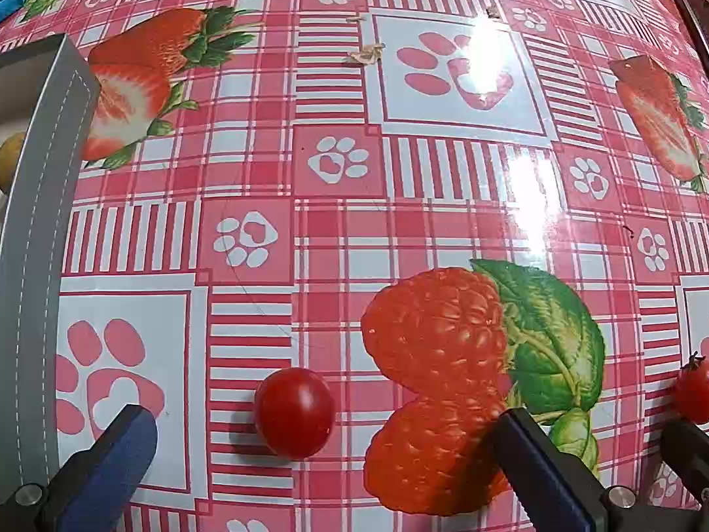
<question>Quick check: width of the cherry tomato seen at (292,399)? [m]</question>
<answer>about 0.020 m</answer>
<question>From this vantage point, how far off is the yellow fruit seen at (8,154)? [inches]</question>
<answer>about 4.0 in</answer>
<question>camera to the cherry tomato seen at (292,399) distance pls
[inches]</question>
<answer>about 3.8 in</answer>
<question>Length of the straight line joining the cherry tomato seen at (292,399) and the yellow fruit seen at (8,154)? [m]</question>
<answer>about 0.126 m</answer>
